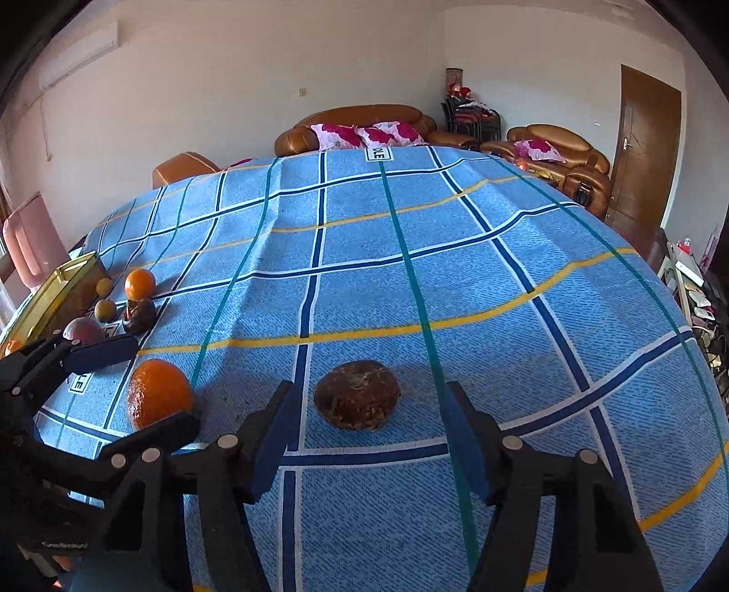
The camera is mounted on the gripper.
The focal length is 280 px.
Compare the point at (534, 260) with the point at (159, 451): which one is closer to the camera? point at (159, 451)
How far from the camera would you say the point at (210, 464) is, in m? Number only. 0.063
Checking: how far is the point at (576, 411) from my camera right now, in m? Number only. 0.107
